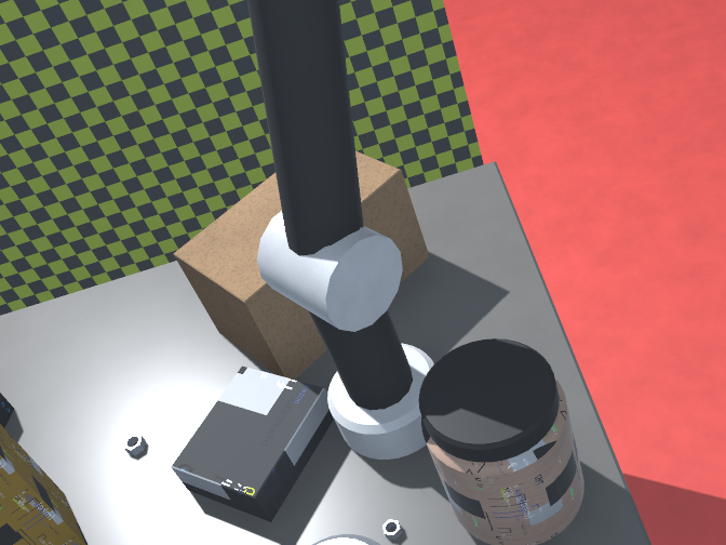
farther from lens, the box at [255, 441] or pixel [561, 18]: Pixel [561, 18].
the jar at [502, 441] distance from viewpoint: 43.8 centimeters.
3D distance between the box at [255, 441] and the nut at [133, 440]: 11.6 centimeters.
the nut at [133, 440] range from camera: 63.8 centimeters.
sensor-to-pixel [533, 460] distance: 44.8 centimeters.
pixel [281, 363] to the jar at [502, 441] straight line: 22.4 centimeters.
far object pixel [151, 449] vs pixel [203, 69]: Pixel [203, 69].
